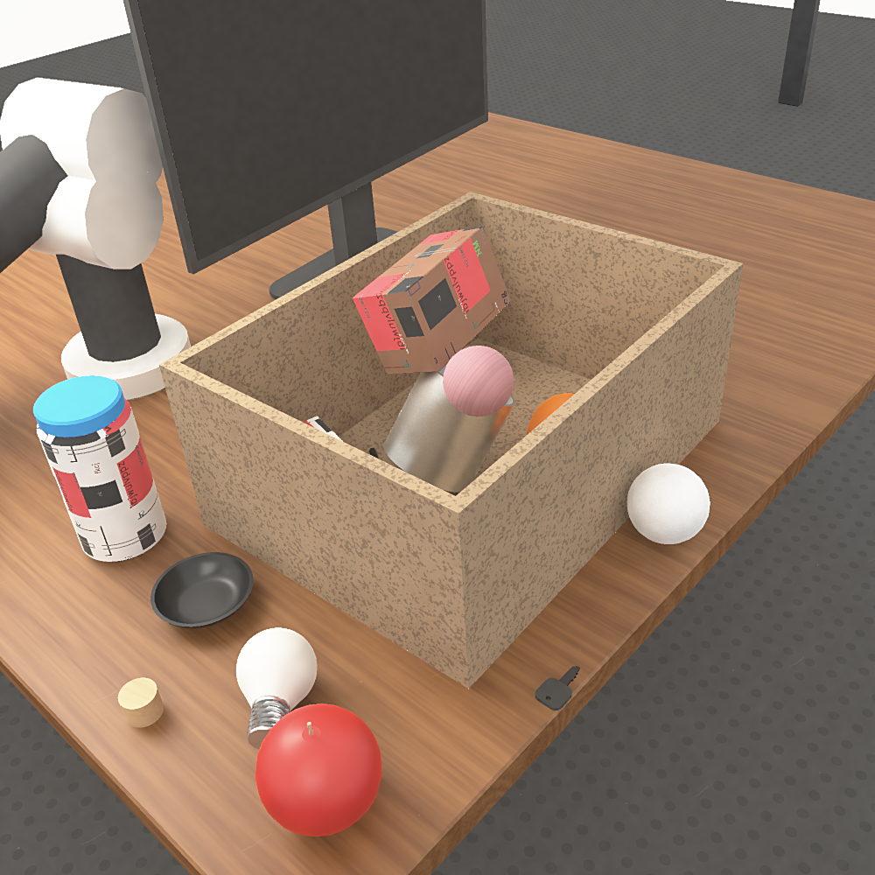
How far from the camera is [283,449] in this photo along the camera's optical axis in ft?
2.225

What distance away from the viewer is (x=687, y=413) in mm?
840

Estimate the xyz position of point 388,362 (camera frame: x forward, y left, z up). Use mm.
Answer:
(808, 43, 64)

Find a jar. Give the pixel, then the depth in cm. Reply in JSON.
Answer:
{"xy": [100, 467], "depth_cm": 74.3}

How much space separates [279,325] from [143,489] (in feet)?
0.588

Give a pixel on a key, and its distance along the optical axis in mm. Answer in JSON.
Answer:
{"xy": [556, 690], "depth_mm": 672}

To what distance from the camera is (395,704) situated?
67.4 centimetres

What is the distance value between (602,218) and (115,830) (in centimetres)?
110.0

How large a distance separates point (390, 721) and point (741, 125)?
3.272m

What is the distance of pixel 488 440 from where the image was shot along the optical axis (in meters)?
0.810

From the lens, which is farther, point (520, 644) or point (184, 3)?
point (184, 3)

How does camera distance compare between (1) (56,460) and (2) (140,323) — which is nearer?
(1) (56,460)

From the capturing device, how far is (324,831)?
1.861 ft

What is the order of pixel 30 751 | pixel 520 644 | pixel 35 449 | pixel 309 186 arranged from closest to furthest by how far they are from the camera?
pixel 520 644, pixel 35 449, pixel 309 186, pixel 30 751

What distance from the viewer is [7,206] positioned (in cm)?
87.4

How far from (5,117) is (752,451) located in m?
0.776

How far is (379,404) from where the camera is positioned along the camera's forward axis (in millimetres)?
963

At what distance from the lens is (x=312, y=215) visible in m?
1.370

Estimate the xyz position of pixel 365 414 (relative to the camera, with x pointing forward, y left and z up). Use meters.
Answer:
(0.950, 0.073, 0.023)
